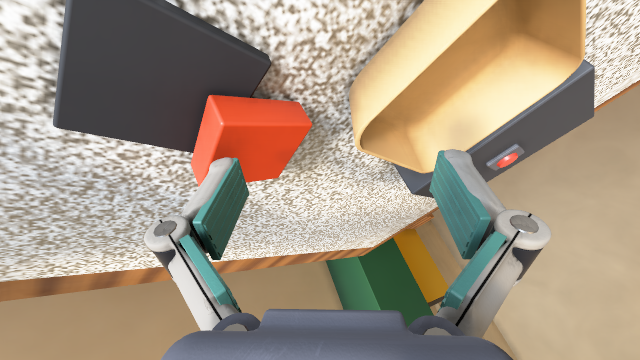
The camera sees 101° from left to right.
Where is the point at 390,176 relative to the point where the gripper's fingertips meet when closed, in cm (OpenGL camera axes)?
(8.0, 0.1, -19.3)

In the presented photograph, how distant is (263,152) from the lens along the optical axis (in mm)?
167

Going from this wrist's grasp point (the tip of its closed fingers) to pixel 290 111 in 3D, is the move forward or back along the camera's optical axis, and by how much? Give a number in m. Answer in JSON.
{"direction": "forward", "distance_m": 0.028}

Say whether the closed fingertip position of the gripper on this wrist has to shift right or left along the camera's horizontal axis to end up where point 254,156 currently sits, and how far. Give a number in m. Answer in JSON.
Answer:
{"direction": "left", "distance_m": 0.049}

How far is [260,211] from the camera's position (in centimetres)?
28.7

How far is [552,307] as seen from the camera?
220.3 centimetres

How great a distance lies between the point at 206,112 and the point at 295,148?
0.061m

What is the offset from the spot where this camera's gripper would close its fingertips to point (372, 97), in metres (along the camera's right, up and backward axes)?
(0.022, 0.044, -0.017)

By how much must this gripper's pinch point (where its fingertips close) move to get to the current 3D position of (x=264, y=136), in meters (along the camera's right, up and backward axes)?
(-0.041, 0.022, -0.017)

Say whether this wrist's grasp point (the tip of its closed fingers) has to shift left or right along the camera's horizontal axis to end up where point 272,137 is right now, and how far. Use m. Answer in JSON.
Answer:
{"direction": "left", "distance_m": 0.037}

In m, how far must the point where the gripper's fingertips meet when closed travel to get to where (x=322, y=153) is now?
0.105

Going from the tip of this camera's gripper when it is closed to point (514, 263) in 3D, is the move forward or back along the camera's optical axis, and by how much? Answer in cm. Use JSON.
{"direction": "back", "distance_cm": 5.3}

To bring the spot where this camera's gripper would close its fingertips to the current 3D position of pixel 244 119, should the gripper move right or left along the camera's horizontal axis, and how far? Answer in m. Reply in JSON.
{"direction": "left", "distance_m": 0.048}

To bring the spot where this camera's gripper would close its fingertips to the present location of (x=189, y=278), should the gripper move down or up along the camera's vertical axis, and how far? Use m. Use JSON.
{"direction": "down", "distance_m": 0.036}

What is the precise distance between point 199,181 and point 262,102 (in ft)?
0.208

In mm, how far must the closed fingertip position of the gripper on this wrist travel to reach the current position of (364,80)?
67

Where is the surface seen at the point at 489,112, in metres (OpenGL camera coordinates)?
(0.140, 0.056, -0.218)

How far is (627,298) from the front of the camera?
6.318 feet

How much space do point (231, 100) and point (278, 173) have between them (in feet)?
0.233

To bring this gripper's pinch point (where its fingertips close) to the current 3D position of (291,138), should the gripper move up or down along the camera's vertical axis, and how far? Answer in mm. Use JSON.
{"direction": "up", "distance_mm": 23}
